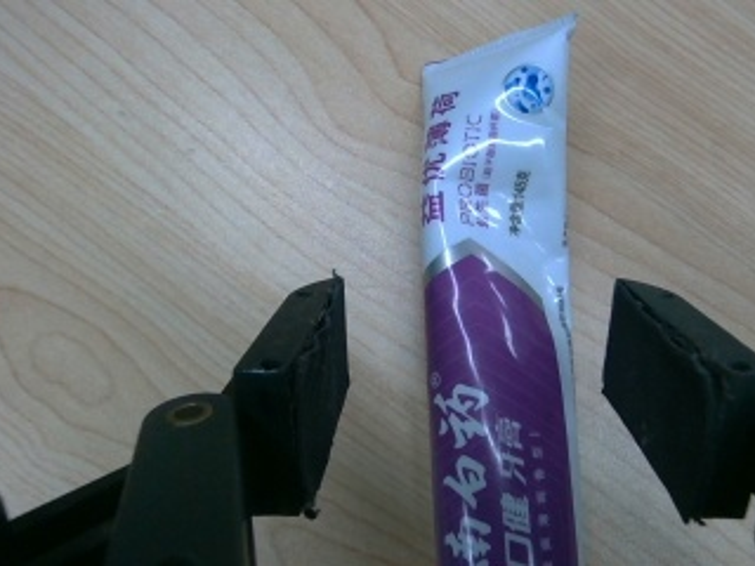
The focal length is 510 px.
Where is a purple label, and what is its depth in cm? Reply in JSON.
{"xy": [506, 520], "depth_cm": 10.4}
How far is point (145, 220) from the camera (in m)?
0.141
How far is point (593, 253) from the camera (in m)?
0.144
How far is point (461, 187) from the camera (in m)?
0.126
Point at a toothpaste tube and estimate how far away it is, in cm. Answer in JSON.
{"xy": [494, 88], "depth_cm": 12.8}
